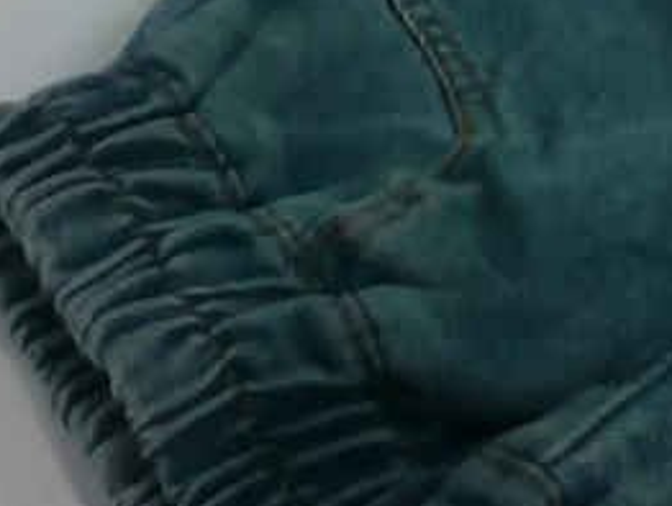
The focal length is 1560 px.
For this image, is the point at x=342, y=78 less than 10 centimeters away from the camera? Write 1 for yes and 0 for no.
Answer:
0
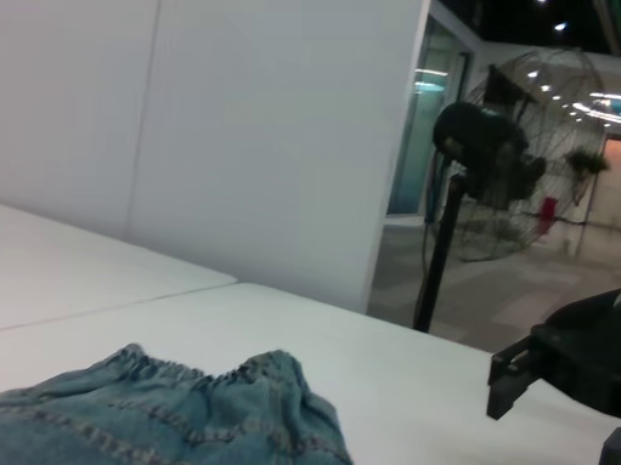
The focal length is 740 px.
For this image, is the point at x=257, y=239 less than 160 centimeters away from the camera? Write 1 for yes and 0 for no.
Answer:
1
